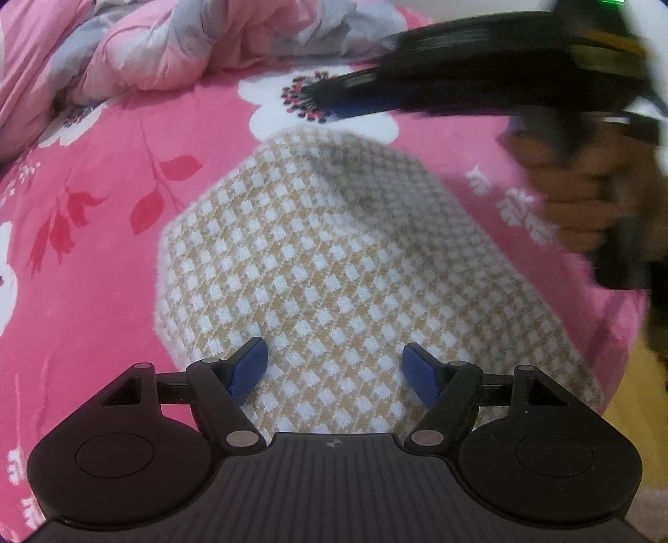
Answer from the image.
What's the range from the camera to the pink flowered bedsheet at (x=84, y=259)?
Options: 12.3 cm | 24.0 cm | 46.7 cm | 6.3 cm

24.0 cm

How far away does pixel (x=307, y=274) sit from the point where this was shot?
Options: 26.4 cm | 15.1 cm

15.1 cm

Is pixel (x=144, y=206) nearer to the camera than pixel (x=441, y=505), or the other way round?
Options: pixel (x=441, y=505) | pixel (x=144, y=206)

pixel (x=441, y=505)

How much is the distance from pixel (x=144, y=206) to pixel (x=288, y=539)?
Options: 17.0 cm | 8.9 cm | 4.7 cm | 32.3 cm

32.3 cm

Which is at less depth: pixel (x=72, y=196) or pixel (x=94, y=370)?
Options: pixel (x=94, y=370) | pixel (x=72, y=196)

pixel (x=94, y=370)

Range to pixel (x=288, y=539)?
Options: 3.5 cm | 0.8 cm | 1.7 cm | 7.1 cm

3.5 cm

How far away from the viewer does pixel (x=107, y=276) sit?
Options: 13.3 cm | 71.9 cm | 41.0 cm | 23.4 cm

23.4 cm

